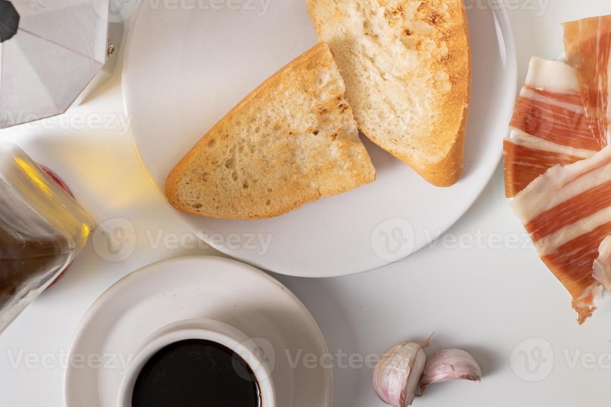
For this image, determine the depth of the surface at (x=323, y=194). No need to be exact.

0.36 meters

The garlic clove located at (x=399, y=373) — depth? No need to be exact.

0.36 meters

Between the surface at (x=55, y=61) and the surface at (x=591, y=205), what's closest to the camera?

The surface at (x=55, y=61)

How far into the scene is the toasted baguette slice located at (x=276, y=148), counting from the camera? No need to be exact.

0.35 meters

